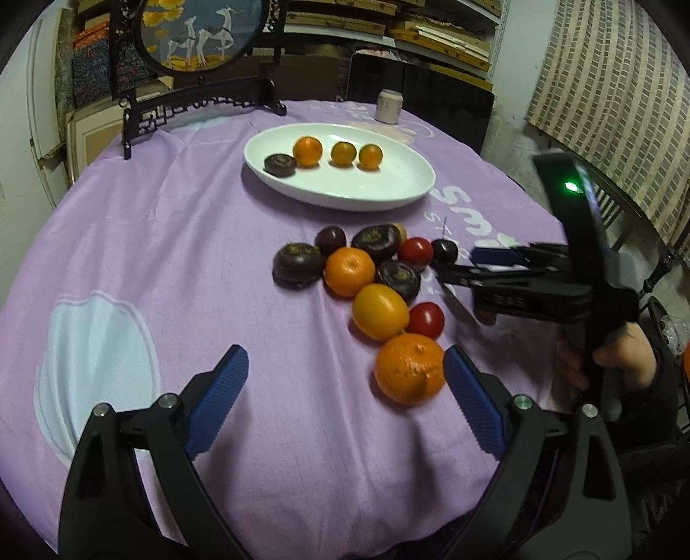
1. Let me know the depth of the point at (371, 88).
Roughly 106.0 cm
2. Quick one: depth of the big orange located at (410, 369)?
Roughly 13.6 cm
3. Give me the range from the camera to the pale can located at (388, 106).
Roughly 56.2 cm
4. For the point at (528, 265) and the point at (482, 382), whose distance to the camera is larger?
The point at (528, 265)
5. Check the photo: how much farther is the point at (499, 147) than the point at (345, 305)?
Roughly 119.1 cm
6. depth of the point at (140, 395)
Roughly 11.8 cm
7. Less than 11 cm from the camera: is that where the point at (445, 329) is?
No
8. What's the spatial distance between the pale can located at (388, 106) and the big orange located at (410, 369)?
Roughly 65.1 cm
